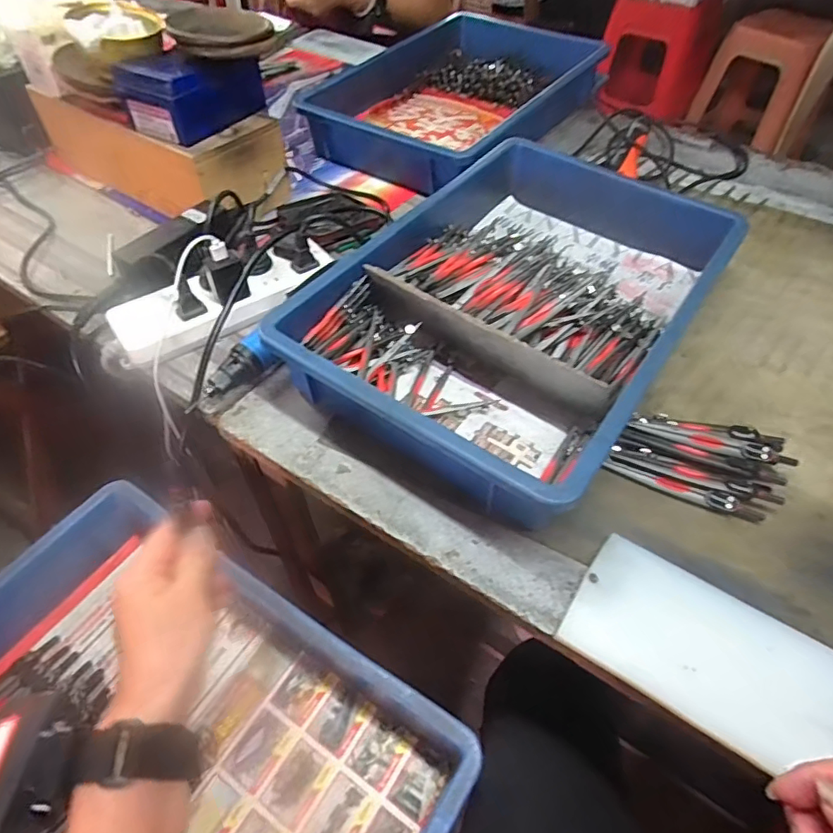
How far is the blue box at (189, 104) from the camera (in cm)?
62.3
